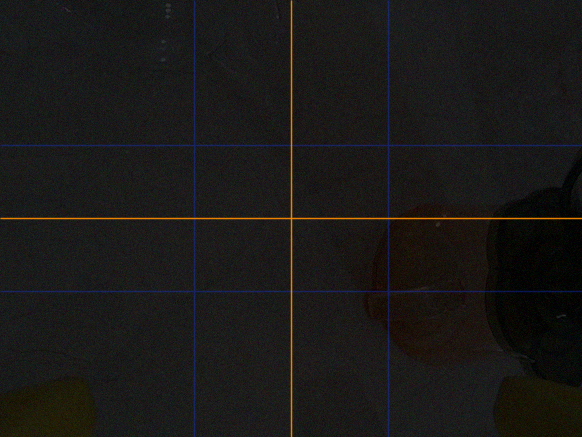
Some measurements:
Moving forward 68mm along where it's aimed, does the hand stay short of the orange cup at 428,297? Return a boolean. True
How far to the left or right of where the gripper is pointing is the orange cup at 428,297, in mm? 63mm right.
